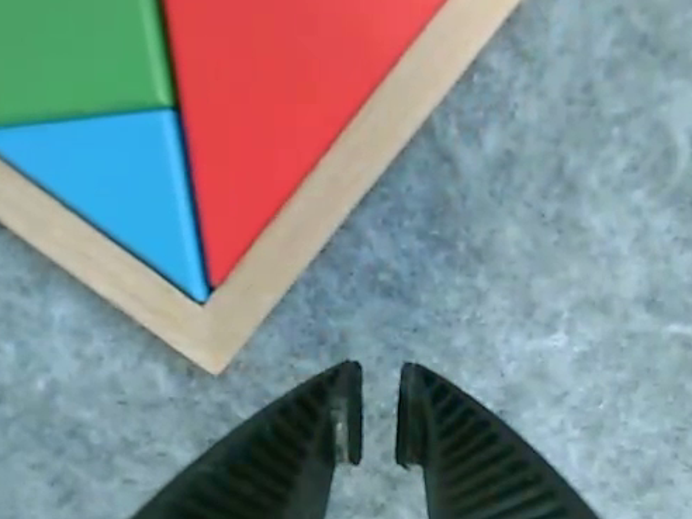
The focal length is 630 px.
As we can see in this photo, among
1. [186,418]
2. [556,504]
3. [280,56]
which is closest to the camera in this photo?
[556,504]

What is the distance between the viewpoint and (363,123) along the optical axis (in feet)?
0.362

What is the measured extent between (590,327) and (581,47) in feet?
0.176

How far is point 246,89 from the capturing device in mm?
109

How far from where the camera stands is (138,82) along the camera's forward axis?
10.9 cm

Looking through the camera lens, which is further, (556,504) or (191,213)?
(191,213)

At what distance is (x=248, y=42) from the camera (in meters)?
0.108

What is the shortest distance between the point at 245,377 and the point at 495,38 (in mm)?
81

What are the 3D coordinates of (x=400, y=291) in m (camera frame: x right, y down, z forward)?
(0.011, 0.006, 0.124)

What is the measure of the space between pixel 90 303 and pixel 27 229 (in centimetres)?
1.8

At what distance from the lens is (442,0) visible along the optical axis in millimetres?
105

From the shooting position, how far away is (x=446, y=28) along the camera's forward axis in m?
0.107

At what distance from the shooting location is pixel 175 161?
112mm

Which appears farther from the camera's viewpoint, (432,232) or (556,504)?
(432,232)

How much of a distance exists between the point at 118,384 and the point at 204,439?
0.066ft

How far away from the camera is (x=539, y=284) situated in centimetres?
12.2

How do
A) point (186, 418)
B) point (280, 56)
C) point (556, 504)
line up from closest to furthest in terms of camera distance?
1. point (556, 504)
2. point (280, 56)
3. point (186, 418)

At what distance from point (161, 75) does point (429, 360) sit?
0.072m

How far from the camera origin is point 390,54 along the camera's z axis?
107 mm

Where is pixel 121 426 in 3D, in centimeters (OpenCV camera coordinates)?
(-4.5, 3.4, 13.2)

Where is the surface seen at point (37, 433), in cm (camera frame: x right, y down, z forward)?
(-6.1, 3.5, 13.3)

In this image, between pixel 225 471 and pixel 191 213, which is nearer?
pixel 225 471

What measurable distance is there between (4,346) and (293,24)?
0.083 meters
